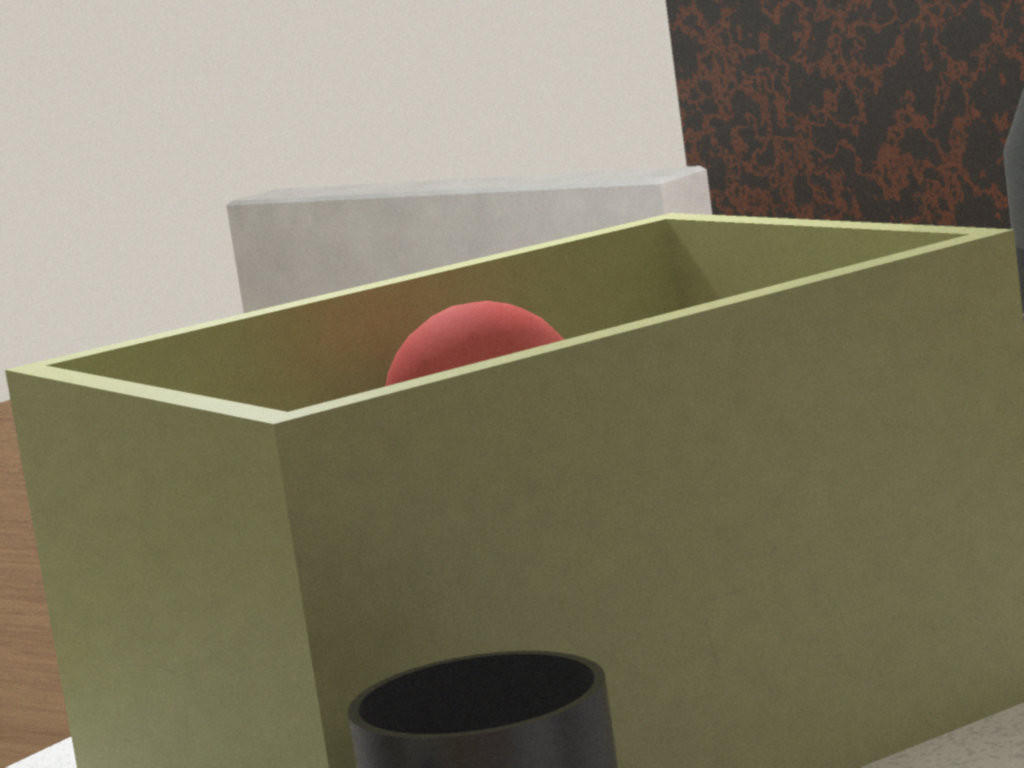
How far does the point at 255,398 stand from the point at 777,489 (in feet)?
0.698

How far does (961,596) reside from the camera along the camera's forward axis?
917mm

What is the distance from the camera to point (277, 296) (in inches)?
104.23

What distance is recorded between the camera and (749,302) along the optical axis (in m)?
0.853

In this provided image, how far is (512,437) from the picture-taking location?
2.643 feet

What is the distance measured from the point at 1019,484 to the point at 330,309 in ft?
0.865

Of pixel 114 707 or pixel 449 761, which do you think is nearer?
pixel 449 761

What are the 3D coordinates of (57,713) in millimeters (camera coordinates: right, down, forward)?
(-667, 483, 3815)

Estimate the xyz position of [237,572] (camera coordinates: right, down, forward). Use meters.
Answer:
(-0.085, 0.058, 0.802)

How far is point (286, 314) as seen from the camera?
0.973 metres

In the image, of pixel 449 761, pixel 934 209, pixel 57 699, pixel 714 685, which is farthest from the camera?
pixel 934 209

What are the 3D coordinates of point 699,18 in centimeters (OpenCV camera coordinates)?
(46.1, -89.8, 639.0)

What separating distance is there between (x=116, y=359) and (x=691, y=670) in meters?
0.241

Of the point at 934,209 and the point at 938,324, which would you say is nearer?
the point at 938,324

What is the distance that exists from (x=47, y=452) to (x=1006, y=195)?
4.931 m

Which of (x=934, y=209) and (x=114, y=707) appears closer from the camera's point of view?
(x=114, y=707)

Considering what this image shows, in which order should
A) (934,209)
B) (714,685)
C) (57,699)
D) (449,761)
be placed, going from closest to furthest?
(449,761), (714,685), (57,699), (934,209)

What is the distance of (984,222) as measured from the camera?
5.735m

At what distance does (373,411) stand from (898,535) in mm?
217

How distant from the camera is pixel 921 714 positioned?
911 mm

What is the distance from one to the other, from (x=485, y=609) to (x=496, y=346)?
149 mm

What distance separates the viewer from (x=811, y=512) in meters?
0.876

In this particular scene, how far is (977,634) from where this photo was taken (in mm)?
923
